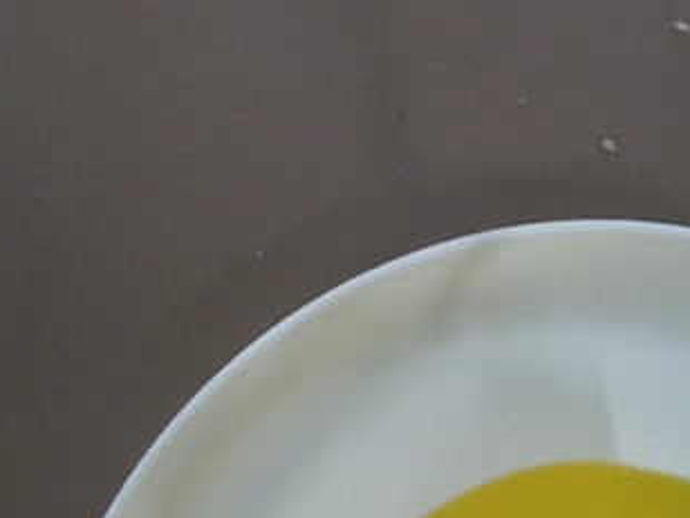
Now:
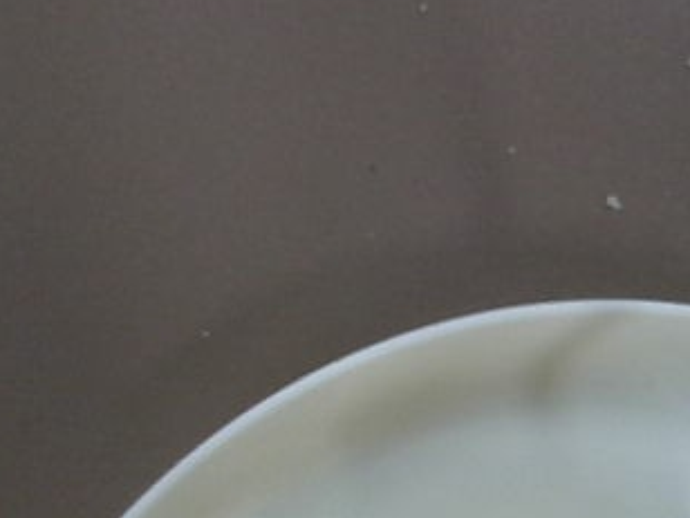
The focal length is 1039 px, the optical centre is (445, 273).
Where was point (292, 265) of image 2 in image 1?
[331, 197]
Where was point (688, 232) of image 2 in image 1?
[673, 171]
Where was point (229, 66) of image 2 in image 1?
[278, 26]
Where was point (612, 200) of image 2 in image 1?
[608, 143]
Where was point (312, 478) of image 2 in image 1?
[349, 373]
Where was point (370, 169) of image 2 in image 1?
[399, 115]
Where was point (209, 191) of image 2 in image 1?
[261, 134]
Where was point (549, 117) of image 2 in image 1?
[554, 72]
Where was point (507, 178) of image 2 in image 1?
[516, 124]
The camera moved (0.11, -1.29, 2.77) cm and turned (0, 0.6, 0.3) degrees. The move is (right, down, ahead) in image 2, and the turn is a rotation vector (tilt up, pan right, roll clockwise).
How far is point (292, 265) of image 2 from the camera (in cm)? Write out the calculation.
Same point in image 1: (331, 197)
Lens distortion: small
With the camera's turn undone = (331, 197) rotated by (0, -0.6, -0.3) degrees = (320, 198)
Parallax in y = 198 - 265 = -67 px
Pixels from centre = 198 - 273 = -75 px
Depth = (focal length * move down - pixels from centre * move ahead) / parallax = (1039 * (-1.29) - (-75) * 2.77) / (-67) = (-1340.31 - (-207.75)) / (-67) = -1132.56 / (-67) = 16.9 cm
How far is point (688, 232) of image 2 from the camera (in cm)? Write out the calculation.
Same point in image 1: (673, 171)
Lens distortion: small
With the camera's turn undone = (673, 171) rotated by (0, -0.6, -0.3) degrees = (661, 170)
Parallax in y = 170 - 232 = -62 px
Pixels from centre = 170 - 273 = -103 px
Depth = (focal length * move down - pixels from centre * move ahead) / parallax = (1039 * (-1.29) - (-103) * 2.77) / (-62) = (-1340.31 - (-285.31)) / (-62) = -1055 / (-62) = 17.0 cm
